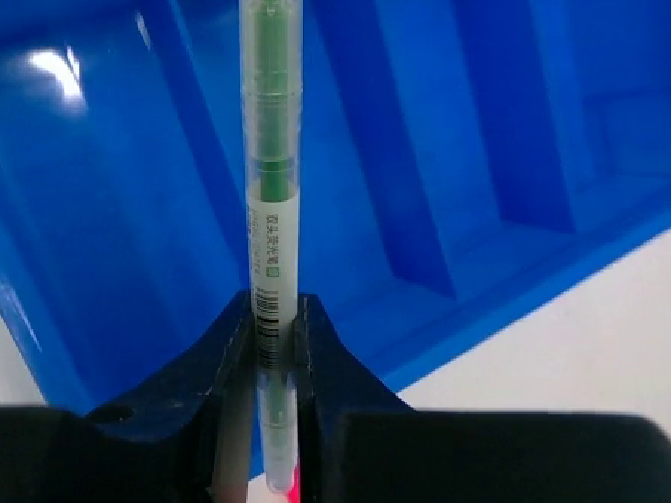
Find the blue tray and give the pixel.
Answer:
[480,101]

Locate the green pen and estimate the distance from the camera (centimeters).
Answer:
(267, 101), 9.2 centimeters

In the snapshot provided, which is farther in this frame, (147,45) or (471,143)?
(471,143)

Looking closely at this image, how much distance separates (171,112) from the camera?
0.26 m

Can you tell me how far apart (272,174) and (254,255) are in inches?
0.77

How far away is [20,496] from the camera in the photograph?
0.03m

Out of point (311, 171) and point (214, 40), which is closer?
point (214, 40)

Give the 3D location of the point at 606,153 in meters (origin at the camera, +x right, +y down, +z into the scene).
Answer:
(0.169, -0.062, 0.371)

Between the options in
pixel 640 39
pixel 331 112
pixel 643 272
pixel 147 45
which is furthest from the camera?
pixel 643 272

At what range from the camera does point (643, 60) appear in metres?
0.33

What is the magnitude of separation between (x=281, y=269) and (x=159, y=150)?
0.563 feet

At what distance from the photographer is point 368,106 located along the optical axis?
279 mm

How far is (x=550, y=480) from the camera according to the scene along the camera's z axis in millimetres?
32

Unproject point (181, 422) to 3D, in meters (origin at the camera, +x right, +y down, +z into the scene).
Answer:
(-0.018, 0.020, 0.066)

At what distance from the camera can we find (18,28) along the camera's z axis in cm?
21.4

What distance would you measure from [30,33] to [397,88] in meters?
0.15

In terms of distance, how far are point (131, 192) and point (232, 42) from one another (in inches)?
3.33

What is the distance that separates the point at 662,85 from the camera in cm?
32.3

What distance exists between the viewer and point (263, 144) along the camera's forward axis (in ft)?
0.32
